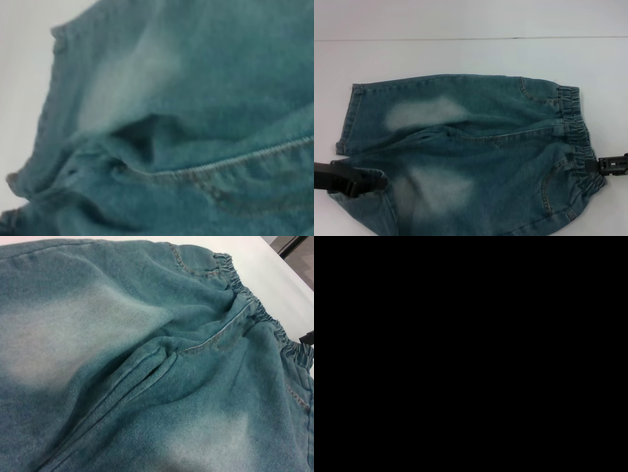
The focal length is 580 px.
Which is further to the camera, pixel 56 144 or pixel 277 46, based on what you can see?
pixel 56 144

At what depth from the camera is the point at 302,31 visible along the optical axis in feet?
0.97

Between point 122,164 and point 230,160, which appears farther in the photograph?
point 122,164

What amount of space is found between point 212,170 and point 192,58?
0.288 ft

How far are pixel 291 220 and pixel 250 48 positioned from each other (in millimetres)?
107

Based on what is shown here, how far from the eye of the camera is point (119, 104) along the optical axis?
0.44 metres

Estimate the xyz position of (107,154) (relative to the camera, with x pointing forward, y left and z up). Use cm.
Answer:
(41.9, 3.5, -2.6)

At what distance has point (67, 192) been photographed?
0.46 metres

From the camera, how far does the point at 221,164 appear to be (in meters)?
0.32

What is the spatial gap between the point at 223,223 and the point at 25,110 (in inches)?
16.65

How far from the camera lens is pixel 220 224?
314mm

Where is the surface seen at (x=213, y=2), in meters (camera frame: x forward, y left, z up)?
(0.379, -0.036, 0.075)

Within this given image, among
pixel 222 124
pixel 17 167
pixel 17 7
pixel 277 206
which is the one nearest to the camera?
pixel 277 206

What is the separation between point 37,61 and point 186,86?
366 millimetres

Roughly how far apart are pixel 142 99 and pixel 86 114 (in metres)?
0.15

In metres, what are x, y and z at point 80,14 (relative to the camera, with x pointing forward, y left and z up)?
(0.617, 0.077, 0.106)

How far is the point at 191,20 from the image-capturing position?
15.59 inches

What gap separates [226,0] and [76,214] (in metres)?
0.20

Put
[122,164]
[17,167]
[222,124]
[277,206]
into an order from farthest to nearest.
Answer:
1. [17,167]
2. [122,164]
3. [222,124]
4. [277,206]

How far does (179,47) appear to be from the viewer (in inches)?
15.61

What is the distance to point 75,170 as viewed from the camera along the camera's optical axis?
1.458 ft

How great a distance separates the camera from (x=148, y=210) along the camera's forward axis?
0.38 meters
